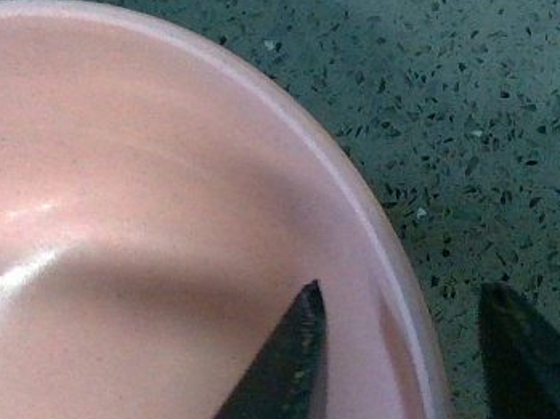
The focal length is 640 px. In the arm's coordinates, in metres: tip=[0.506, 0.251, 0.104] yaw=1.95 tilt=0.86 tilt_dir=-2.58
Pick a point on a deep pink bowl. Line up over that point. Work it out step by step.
Deep pink bowl: at (8, 294)
Spot straight below the gripper: (378, 298)
Gap right in the picture ≈ -0.086 m
Gap up in the picture ≈ 0.003 m
Picture right, in the arm's axes = (cos(yaw), sin(yaw)) = (cos(1.95), sin(1.95)) = (-0.370, 0.929)
Picture up, in the arm's axes = (-sin(yaw), cos(yaw)) = (-0.929, -0.370)
Move = gap right × picture right + gap up × picture up = -0.086 × (-0.370, 0.929) + 0.003 × (-0.929, -0.370) = (0.029, -0.081) m
Target = tip + move = (0.506, 0.251) + (0.029, -0.081) = (0.535, 0.170) m
Length of the move = √(0.029² + (-0.081)²) = 0.086 m
Lined up already (within 0.02 m)? 0.086 ≥ 0.02, so no
